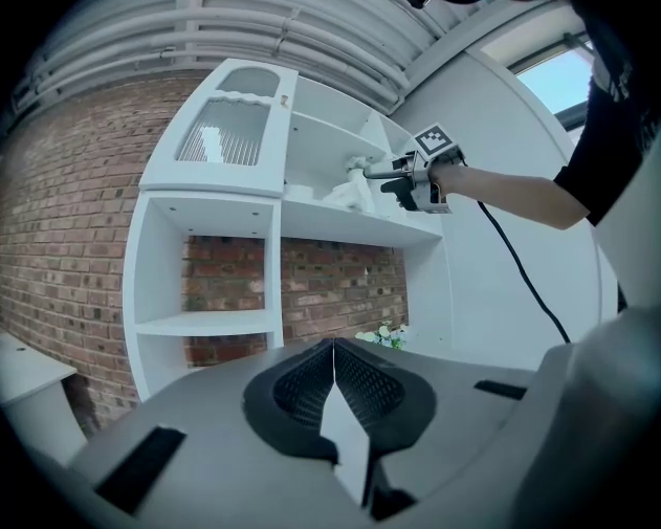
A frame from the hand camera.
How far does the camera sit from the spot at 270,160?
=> 28.9 centimeters
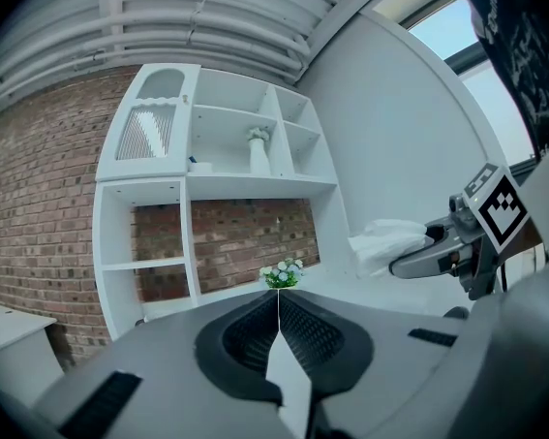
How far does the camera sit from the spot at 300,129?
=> 69.9 centimeters
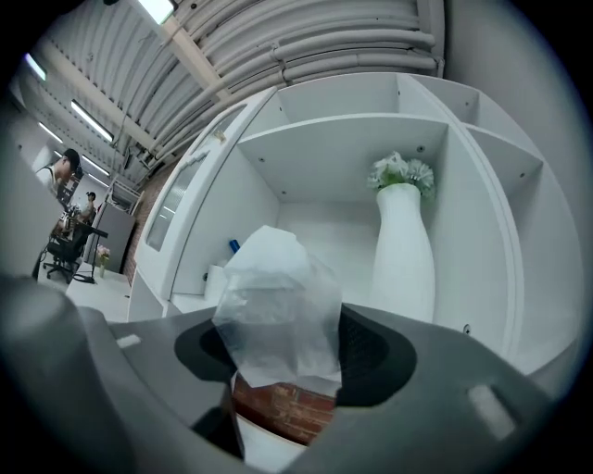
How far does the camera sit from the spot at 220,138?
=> 24.3 centimeters
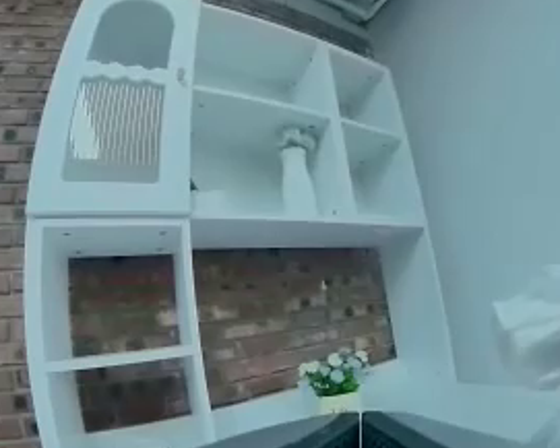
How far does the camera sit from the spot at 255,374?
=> 86.1 centimeters
